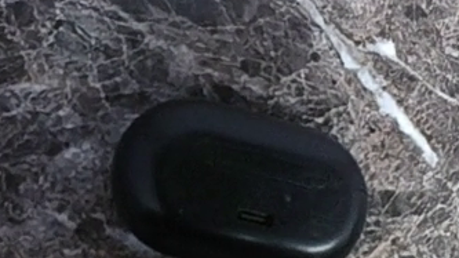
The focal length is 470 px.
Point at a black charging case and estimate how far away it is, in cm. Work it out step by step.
Pixel: (221, 185)
Edge pixels: (113, 163), (364, 215)
Size in the image = √((364 - 113)² + (215 - 163)²) = 256 px
Real size ≈ 6.3 cm
Depth = focal length × real size / size in the image = 470 × 6.3 / 256 = 11.6 cm
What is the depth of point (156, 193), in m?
0.106
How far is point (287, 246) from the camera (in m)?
0.107
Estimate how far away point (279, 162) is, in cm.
11.0
